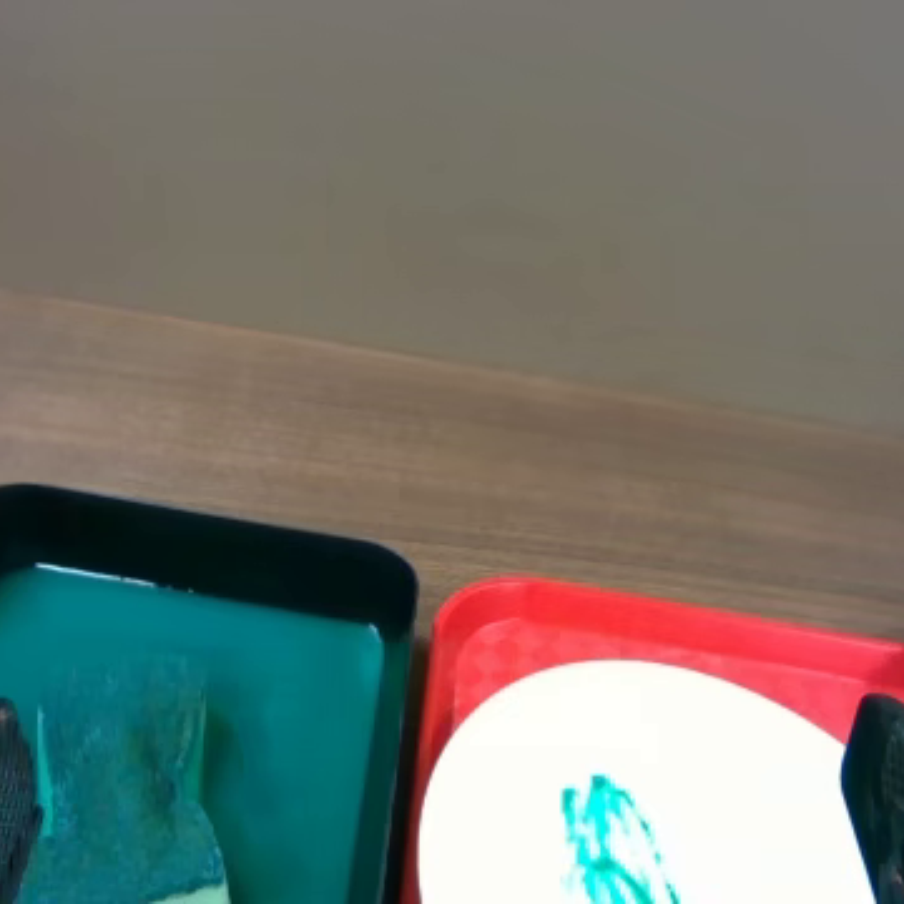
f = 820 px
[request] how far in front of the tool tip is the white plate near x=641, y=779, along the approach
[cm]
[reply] 15.0 centimeters from the fingertips.
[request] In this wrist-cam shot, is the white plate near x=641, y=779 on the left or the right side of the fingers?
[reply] Going by the photo, right.
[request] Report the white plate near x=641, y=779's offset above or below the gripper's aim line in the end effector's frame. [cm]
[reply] Moving 17.2 centimeters down aligns it.
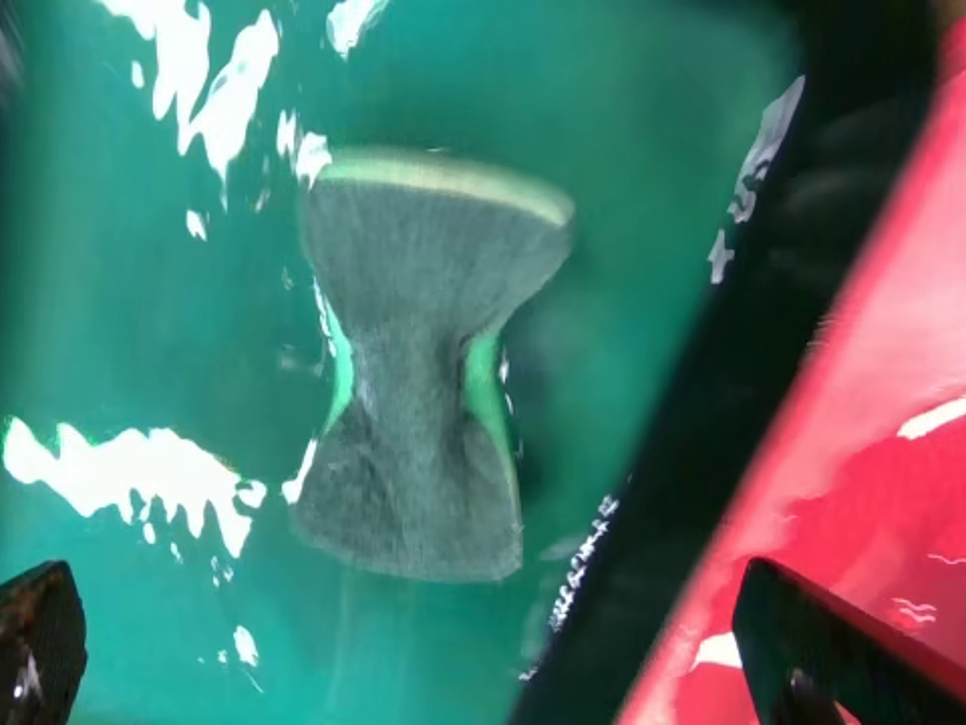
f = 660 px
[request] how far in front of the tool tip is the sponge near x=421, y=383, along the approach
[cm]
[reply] 4.6 centimeters from the fingertips.
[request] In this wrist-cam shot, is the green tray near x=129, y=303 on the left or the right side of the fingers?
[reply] Going by the photo, left.
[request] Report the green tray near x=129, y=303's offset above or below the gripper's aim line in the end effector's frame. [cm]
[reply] Moving 1.4 centimeters up aligns it.
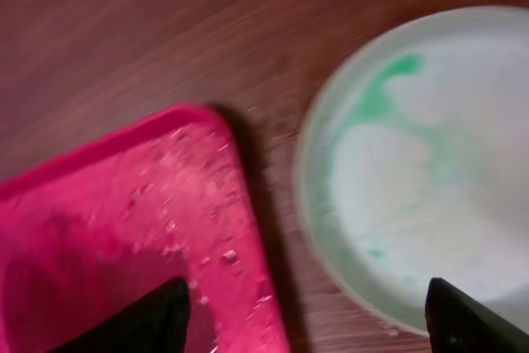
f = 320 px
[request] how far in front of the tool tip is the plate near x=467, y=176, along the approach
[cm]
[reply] 10.8 centimeters from the fingertips.
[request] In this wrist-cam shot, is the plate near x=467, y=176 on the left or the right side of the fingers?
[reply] Going by the photo, right.
